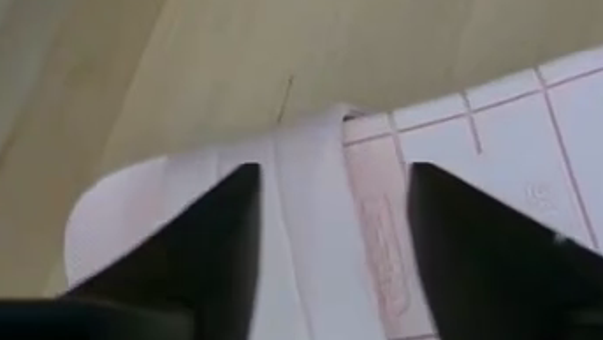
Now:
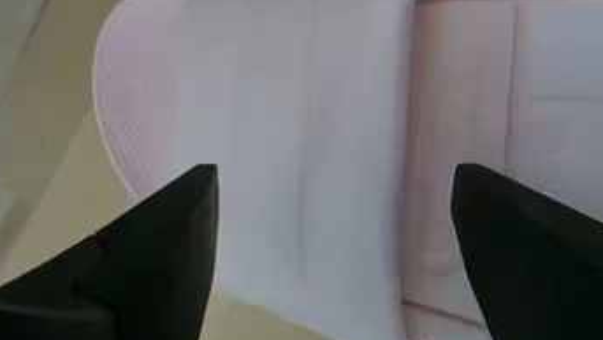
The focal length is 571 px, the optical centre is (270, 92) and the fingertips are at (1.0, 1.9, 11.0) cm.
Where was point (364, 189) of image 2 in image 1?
[346, 269]
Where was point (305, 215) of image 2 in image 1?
[308, 303]
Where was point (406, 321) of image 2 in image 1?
out of view
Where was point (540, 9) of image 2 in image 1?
[406, 137]
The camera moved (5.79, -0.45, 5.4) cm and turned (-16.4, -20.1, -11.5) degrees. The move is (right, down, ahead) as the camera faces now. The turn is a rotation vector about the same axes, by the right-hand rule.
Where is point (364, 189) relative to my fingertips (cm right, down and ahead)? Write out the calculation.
Match in image 1: (346, 269)
Lens distortion: small
Without the rotation = (346, 269) rotated by (16.4, 20.1, 11.5) degrees = (535, 142)
Shift in x = 535 - 364 = 171 px
Pixels from centre = 535 - 270 = 265 px
Depth = (focal length * move right - pixels from centre * move ahead) / shift = (571 * 5.79 - 265 * 5.4) / 171 = (3306.09 - 1431) / 171 = 1875.09 / 171 = 11.0 cm
Right of the camera = (x - centre x) * depth / focal length = (364 - 270) * 11.0 / 571 = 1.8 cm
Down from the camera = (y - centre y) * depth / focal length = (189 - 92) * 11.0 / 571 = 1.9 cm
Offset = (right, down, depth) - fingertips = (1.8, 1.9, 11.0) - (1.0, 1.9, 11.0) = (0.8, 0.0, 0.0) cm
Would closing now pinch that exact spot? yes
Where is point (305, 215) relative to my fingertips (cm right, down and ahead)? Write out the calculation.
Match in image 1: (308, 303)
Lens distortion: small
Without the rotation = (308, 303) rotated by (16.4, 20.1, 11.5) degrees = (484, 163)
Shift in x = 484 - 305 = 179 px
Pixels from centre = 484 - 270 = 214 px
Depth = (focal length * move right - pixels from centre * move ahead) / shift = (571 * 5.79 - 214 * 5.4) / 179 = (3306.09 - 1155.6) / 179 = 2150.49 / 179 = 12.0 cm
Right of the camera = (x - centre x) * depth / focal length = (305 - 270) * 12.0 / 571 = 0.7 cm
Down from the camera = (y - centre y) * depth / focal length = (215 - 92) * 12.0 / 571 = 2.6 cm
Offset = (right, down, depth) - fingertips = (0.7, 2.6, 12.0) - (1.0, 1.9, 11.0) = (-0.3, 0.7, 1.0) cm
Would closing now pinch that exact spot? maybe
